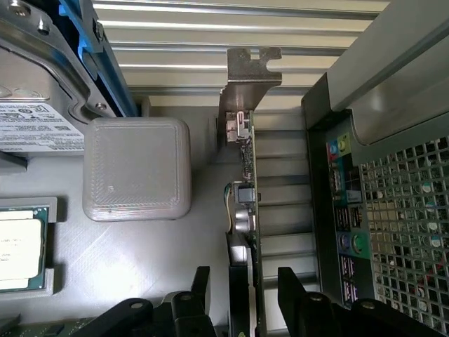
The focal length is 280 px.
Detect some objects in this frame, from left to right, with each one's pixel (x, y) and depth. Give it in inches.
CPU processor: [23, 230], 7.0 in
metal hard drive: [52, 83], 3.9 in
clear plastic box: [136, 168], 2.8 in

